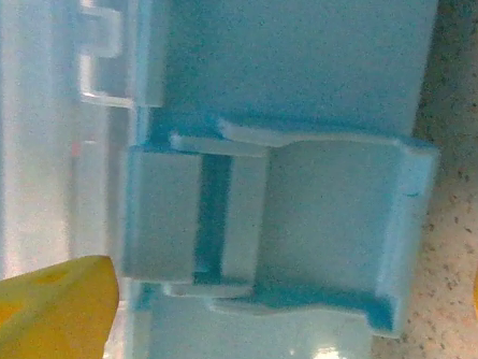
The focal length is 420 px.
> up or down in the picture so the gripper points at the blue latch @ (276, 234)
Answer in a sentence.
To point right at the blue latch @ (276, 234), the image-frame shift for the gripper is up.
